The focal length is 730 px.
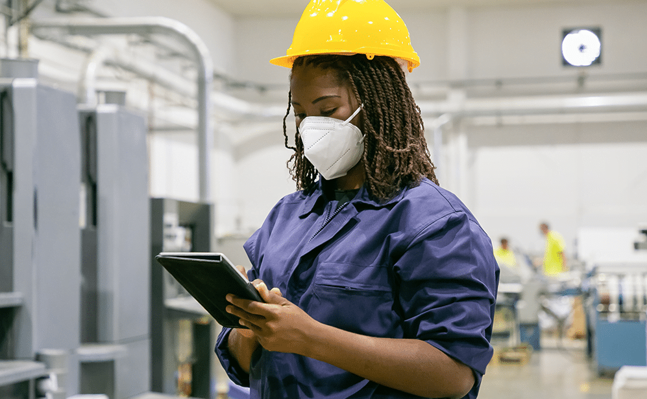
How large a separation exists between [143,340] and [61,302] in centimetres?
63

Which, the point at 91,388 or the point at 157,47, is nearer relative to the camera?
the point at 91,388

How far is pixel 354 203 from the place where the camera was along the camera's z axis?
1.20 meters

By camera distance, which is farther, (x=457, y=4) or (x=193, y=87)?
(x=457, y=4)

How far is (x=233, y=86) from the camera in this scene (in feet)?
40.2

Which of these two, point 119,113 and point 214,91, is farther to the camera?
point 214,91

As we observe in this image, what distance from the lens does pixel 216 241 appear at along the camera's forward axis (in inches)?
198

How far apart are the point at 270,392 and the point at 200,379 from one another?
3042mm

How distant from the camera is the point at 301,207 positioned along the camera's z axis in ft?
4.34

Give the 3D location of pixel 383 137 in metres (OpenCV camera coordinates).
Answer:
(0.10, -0.10, 1.21)

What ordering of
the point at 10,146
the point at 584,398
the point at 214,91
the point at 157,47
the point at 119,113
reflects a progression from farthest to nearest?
1. the point at 214,91
2. the point at 157,47
3. the point at 584,398
4. the point at 119,113
5. the point at 10,146

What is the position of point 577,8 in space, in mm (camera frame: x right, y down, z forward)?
(4081, -3088, 11865)

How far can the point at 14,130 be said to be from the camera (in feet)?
9.42

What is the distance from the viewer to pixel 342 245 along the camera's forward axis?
3.80ft

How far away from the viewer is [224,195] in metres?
12.4

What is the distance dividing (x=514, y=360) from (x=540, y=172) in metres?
4.88

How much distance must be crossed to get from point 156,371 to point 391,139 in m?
2.96

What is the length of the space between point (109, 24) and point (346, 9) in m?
4.73

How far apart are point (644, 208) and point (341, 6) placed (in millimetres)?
11573

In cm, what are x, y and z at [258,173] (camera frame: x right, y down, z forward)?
(-114, -46, 1279)

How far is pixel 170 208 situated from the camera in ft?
12.6

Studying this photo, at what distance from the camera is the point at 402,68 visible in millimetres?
1281

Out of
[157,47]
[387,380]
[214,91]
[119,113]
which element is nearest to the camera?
[387,380]
